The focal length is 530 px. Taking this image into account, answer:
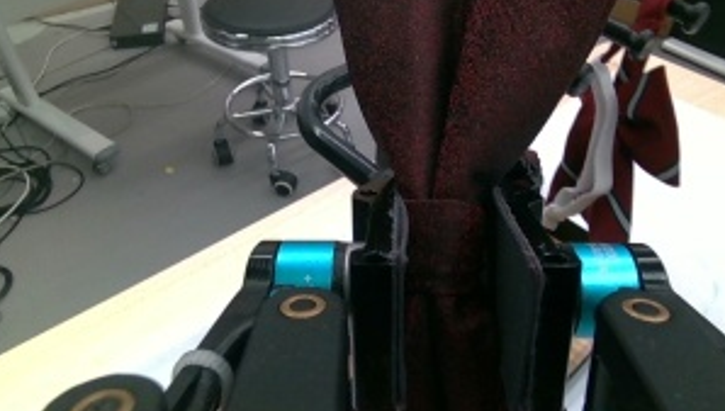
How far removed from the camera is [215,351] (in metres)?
0.068

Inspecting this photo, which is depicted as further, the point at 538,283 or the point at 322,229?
the point at 322,229

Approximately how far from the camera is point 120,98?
1738 mm

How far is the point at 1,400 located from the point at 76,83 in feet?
5.705

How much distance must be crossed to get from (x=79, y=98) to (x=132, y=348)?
166.0cm

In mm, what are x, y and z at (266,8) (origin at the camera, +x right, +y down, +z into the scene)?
(-215, -447, 1203)

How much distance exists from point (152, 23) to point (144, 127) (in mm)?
603

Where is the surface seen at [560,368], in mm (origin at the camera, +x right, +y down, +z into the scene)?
(28, 23, 73)

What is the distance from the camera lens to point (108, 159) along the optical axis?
57.50 inches

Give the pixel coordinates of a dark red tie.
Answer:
[485,54]

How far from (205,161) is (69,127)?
38.9 cm

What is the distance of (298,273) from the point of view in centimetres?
8.4

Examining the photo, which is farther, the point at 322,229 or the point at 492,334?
the point at 322,229

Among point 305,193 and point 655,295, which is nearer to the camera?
point 655,295

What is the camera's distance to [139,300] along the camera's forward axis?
371 millimetres

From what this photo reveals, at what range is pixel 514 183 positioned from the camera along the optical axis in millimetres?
89

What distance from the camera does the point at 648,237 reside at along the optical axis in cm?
37.7

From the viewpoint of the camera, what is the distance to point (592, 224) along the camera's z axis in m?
0.287
